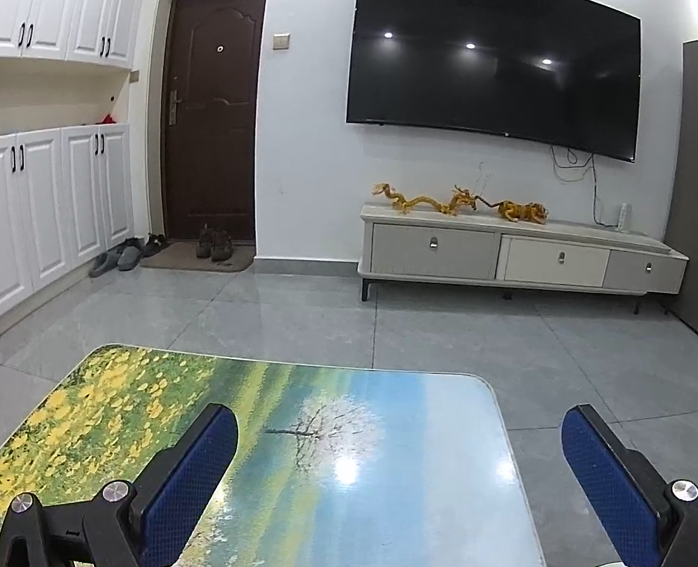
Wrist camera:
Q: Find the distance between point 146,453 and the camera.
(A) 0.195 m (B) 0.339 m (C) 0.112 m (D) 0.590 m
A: (B) 0.339 m
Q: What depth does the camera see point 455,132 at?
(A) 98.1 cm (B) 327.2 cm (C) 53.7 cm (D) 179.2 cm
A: (D) 179.2 cm
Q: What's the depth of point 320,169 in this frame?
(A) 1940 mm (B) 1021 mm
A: (A) 1940 mm
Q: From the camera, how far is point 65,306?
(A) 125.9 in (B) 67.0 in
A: (B) 67.0 in
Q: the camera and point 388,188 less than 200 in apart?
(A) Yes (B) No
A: (A) Yes
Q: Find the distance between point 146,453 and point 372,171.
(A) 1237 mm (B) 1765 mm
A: (B) 1765 mm
